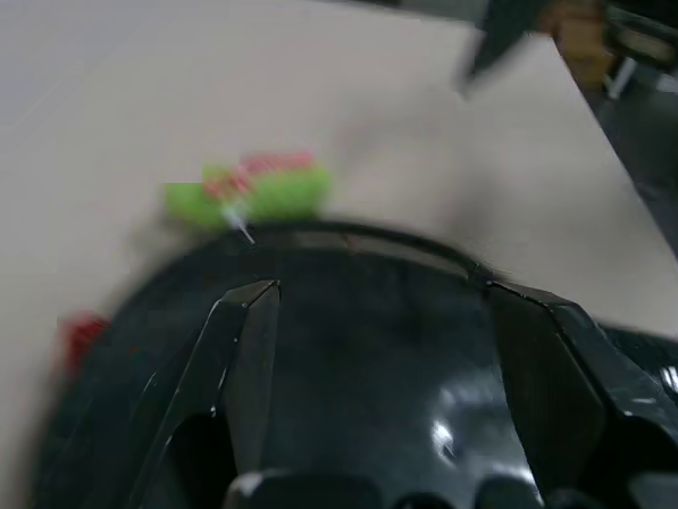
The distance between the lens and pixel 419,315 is 17.9 cm.
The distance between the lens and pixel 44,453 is 12.9 cm.
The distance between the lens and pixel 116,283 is 18.3 cm.
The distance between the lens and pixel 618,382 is 6.2 cm.
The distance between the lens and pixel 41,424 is 13.7 cm.
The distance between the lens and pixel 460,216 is 24.2 cm.
